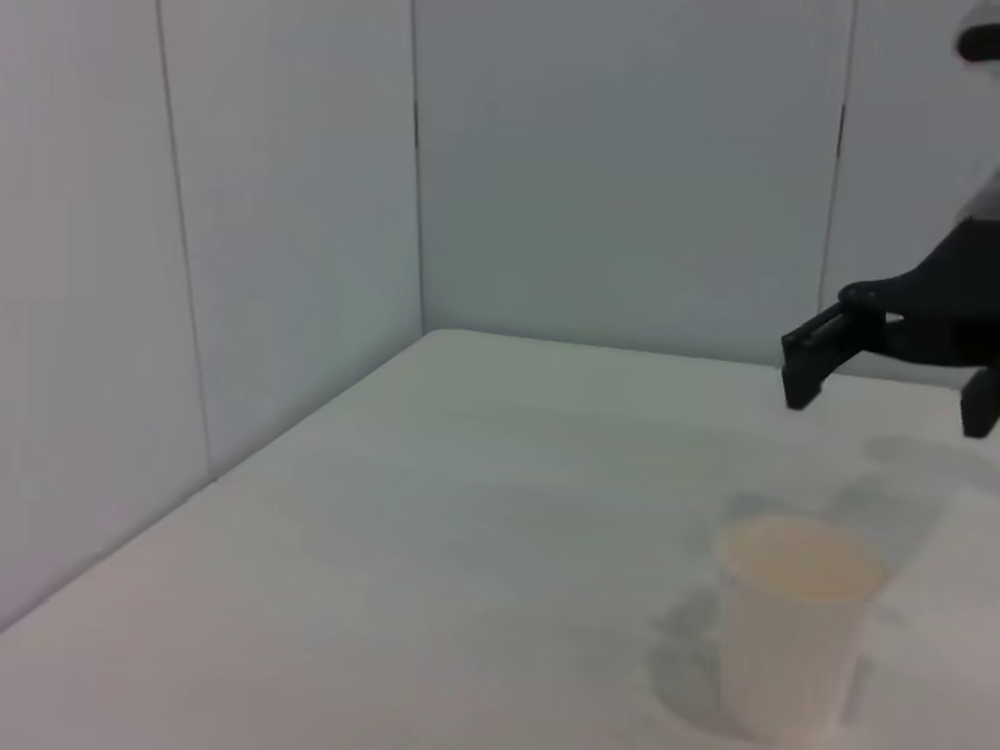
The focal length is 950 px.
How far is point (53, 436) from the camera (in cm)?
53.9
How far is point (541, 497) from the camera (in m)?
0.644
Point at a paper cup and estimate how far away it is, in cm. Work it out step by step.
Location: (796, 641)
Edges: (717, 628), (863, 628)
Size in the image = 863 − 717 = 146 px
Physical size ≈ 6.1 cm
Distance = focal length × physical size / size in the image = 950 × 6.1 / 146 = 39.7 cm
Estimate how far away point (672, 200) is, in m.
0.883
